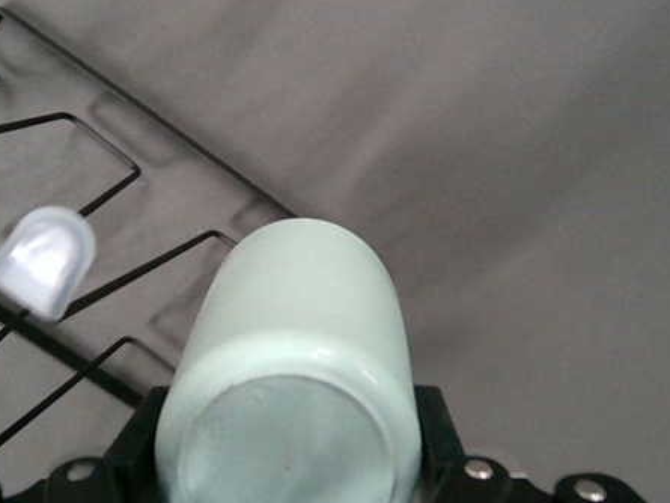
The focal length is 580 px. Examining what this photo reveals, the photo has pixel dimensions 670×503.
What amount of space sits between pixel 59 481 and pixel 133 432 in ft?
0.07

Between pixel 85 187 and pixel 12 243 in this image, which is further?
pixel 85 187

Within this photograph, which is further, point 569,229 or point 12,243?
point 569,229

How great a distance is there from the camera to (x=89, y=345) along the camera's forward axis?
0.987ft

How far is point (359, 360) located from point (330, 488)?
0.090ft

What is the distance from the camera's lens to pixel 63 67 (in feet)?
0.87

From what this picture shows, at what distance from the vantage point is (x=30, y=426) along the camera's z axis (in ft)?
1.02

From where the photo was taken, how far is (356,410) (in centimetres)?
12.0

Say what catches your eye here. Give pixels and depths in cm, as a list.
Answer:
- pale green cup (288, 402): 11.9 cm

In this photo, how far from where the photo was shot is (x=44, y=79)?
10.45 inches

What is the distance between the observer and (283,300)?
0.443 ft

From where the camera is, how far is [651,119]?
28.6 cm

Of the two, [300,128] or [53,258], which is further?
[300,128]

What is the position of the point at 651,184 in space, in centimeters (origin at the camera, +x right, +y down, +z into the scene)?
(16.0, -3.4, 29.5)

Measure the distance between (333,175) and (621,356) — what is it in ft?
0.61

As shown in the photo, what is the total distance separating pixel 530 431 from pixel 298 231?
0.21m

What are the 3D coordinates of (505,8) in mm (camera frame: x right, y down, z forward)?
(80, -114, 268)

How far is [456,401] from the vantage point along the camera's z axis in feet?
1.06
